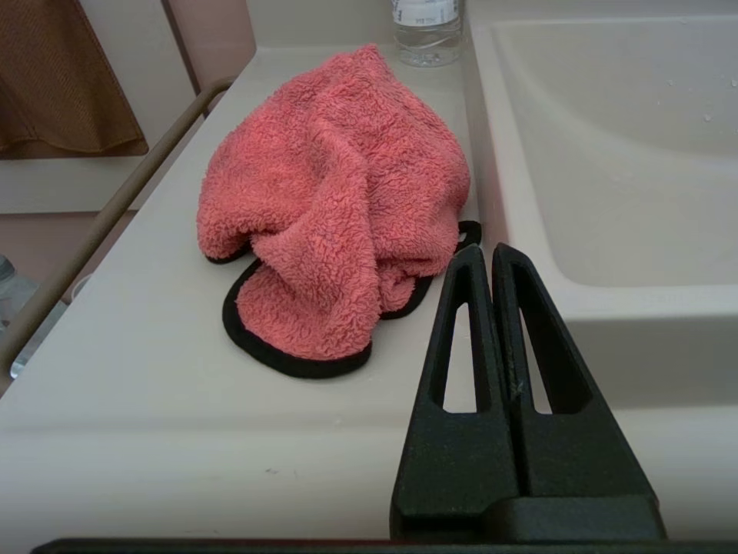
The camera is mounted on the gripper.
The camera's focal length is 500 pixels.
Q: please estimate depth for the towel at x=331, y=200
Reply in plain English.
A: Maybe 0.212 m.
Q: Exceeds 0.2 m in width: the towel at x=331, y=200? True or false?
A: false
